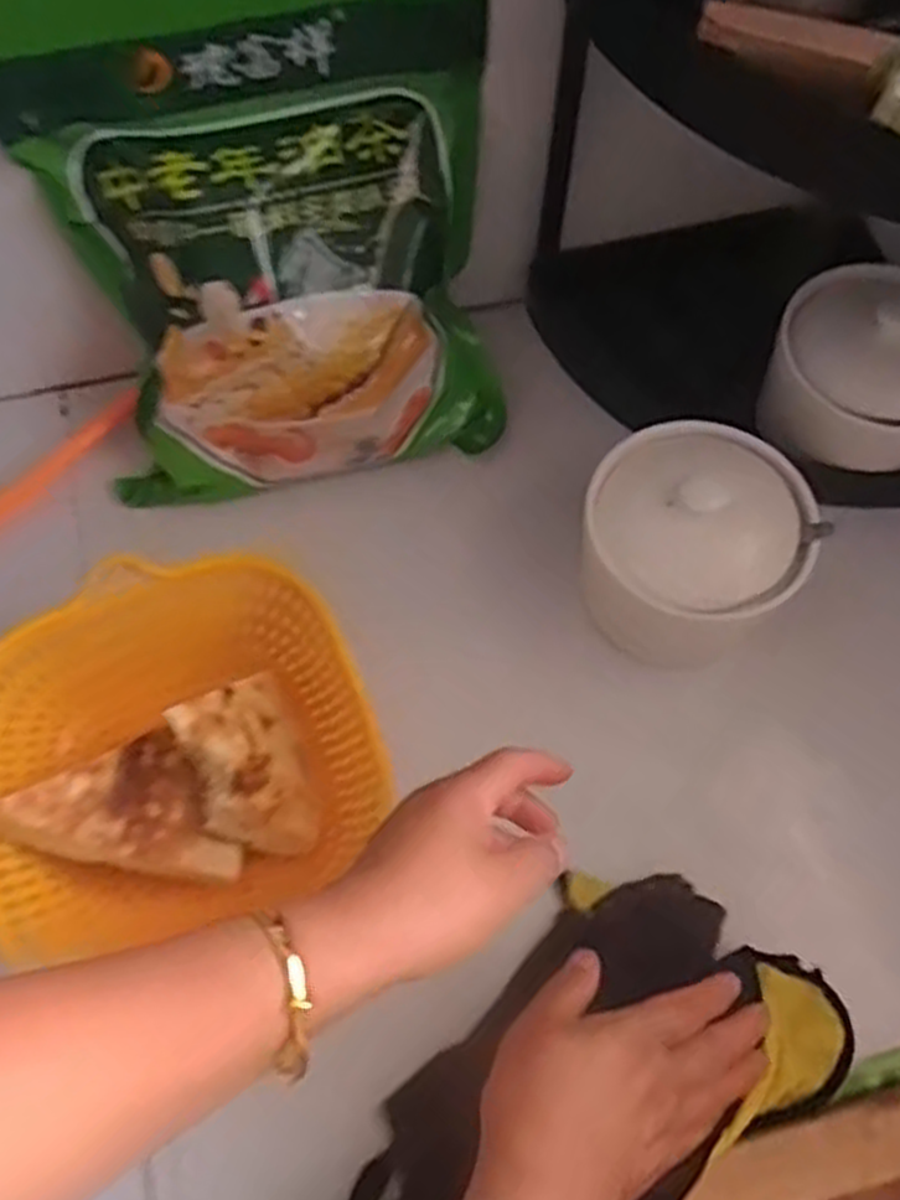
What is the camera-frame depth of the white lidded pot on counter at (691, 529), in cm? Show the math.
Edge pixels: (581, 530), (831, 530)
Real size across the line of sight ~ 14.5 cm
Size in pixels = 831 - 581 = 250 px
Focal length ~ 960 px
Depth = focal length * real size / size in pixels = 960 * 14.5 / 250 = 55.7 cm
